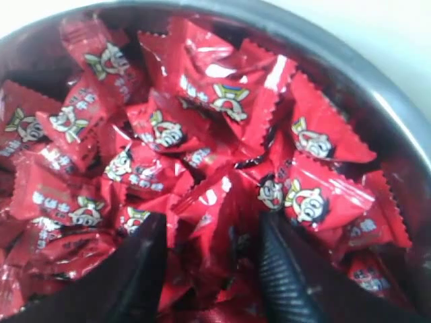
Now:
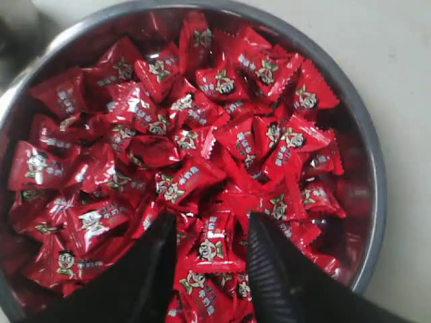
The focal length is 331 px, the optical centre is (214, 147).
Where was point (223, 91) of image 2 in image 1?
[168, 143]
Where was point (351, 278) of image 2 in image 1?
out of view
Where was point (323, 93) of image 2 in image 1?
[341, 137]
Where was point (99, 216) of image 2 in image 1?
out of view
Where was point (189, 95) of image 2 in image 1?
[124, 154]
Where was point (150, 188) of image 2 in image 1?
hidden
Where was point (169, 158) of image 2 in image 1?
hidden
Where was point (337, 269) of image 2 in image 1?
out of view
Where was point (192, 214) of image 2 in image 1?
out of view
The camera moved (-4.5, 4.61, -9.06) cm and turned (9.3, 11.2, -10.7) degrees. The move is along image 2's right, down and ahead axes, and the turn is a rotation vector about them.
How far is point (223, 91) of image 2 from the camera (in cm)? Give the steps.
In image 1: (168, 143)
Lens distortion: small
With the camera's turn undone = (168, 143) rotated by (-9.3, -11.2, 10.7) degrees = (95, 183)
Disparity in x = 95 - 223 = -128 px
Pixels from centre = 95 - 214 = -119 px
Depth = (focal length * move right - pixels from centre * move ahead) / disparity = (331 * (-4.5) - (-119) * (-9.06)) / (-128) = (-1489.5 - 1078.14) / (-128) = -2567.64 / (-128) = 20.1 cm
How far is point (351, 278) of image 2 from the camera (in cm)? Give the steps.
In image 1: out of view, so can't triangulate
Estimated depth: about 18.7 cm
